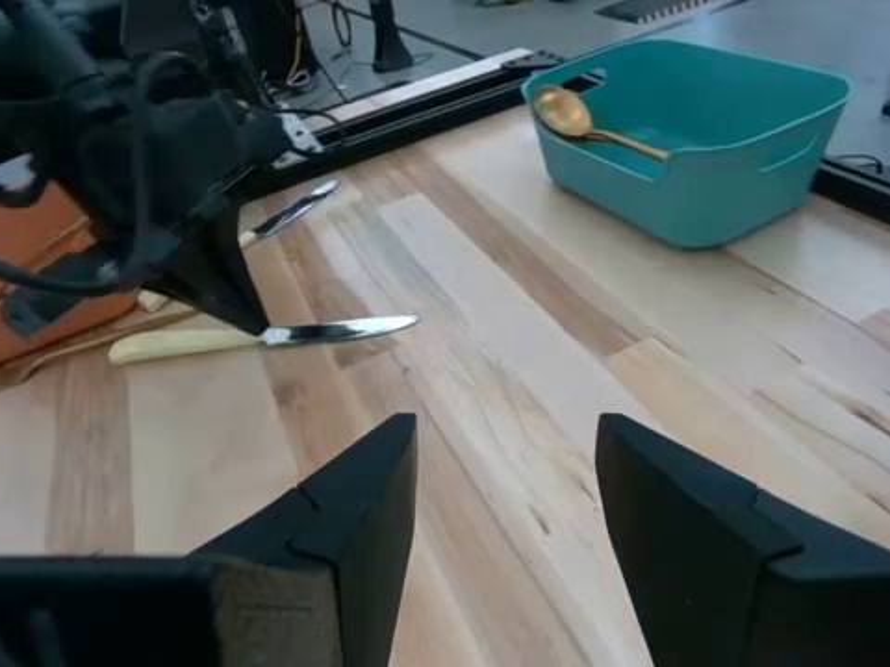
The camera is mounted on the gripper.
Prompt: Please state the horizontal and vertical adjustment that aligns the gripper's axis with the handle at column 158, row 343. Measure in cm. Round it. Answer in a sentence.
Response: Shift 22 cm left and 10 cm down.

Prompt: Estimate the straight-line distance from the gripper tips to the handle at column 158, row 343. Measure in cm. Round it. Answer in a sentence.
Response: The handle at column 158, row 343 is 38 cm away.

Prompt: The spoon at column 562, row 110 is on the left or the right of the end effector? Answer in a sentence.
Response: The answer is right.

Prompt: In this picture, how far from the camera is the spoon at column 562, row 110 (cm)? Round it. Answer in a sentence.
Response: It's 47 cm away.

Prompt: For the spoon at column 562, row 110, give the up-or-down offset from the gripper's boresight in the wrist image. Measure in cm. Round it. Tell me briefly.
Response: 5 cm up in the wrist view.

